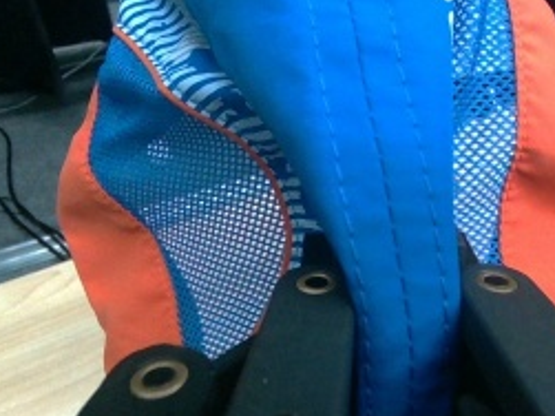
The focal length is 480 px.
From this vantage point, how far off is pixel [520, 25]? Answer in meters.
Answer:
About 0.100 meters from the camera.
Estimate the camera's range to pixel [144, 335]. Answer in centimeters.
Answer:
12.5 centimeters.
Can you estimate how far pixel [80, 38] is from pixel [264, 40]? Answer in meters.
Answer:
It's about 2.039 meters.
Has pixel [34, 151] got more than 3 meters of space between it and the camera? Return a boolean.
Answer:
False
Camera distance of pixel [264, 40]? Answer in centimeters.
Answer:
8.3 centimeters.
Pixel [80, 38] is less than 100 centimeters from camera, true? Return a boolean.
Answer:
False
